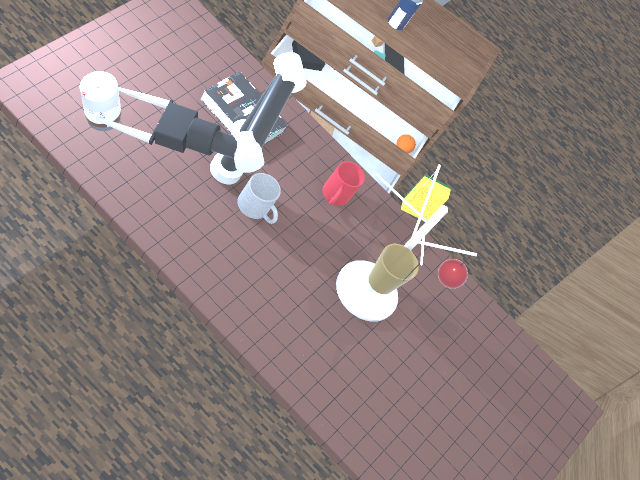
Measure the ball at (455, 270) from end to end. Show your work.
Physical span ≈ 6.4 cm
Opposite edges: (442, 283), (463, 263)
Apparent span = √((463 - 442)² + (283 - 263)²) = 29 px
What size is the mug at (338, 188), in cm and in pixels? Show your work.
Physical span ≈ 11.2 cm
Opposite edges: (329, 201), (357, 165)
Apparent span = √((357 - 329)² + (201 - 165)²) = 46 px
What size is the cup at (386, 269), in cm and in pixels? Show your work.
Physical span ≈ 11.4 cm
Opposite edges: (369, 282), (412, 253)
Apparent span = √((412 - 369)² + (282 - 253)²) = 52 px
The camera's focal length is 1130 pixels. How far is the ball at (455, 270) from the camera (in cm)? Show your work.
Depth = focal length × physical span / apparent span = 1130 × 6.4 / 29 = 249.4 cm
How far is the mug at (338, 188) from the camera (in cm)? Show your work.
Depth = focal length × physical span / apparent span = 1130 × 11.2 / 46 = 275.1 cm
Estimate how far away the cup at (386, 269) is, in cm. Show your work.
Depth = focal length × physical span / apparent span = 1130 × 11.4 / 52 = 247.7 cm
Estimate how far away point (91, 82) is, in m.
2.27
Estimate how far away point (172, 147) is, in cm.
229.6
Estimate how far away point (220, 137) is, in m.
2.27
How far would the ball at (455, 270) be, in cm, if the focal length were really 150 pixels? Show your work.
Depth = focal length × physical span / apparent span = 150 × 6.4 / 29 = 33.1 cm
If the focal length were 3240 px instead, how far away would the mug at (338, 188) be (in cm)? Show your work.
Depth = focal length × physical span / apparent span = 3240 × 11.2 / 46 = 788.9 cm
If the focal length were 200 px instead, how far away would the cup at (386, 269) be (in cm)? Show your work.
Depth = focal length × physical span / apparent span = 200 × 11.4 / 52 = 43.8 cm
